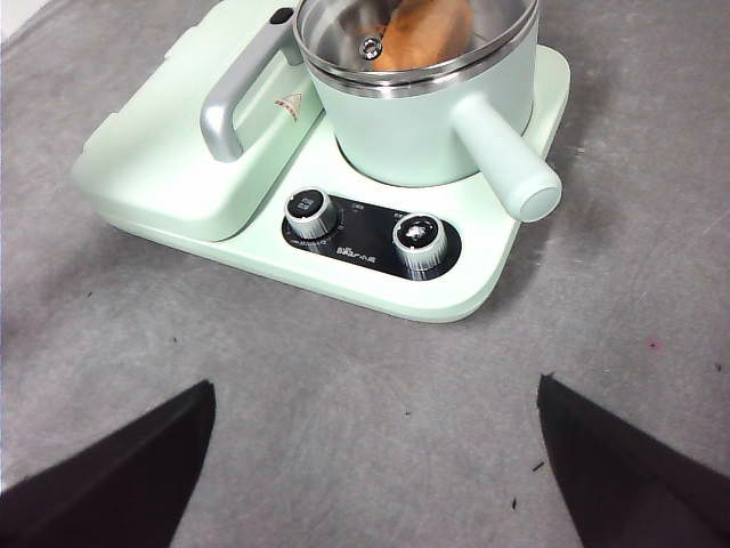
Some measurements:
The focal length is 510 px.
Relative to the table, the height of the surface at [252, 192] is 7.1 centimeters.
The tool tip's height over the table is 21.7 centimeters.
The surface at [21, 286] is 0.0 centimeters above the table.
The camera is 33.4 centimeters above the table.
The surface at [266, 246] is 5.5 centimeters above the table.
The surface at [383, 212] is 5.6 centimeters above the table.
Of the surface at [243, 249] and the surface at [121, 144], the surface at [243, 249] is lower.
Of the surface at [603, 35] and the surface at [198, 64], the surface at [603, 35] is lower.
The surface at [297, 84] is 8.7 centimeters above the table.
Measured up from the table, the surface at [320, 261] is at 5.5 centimeters.
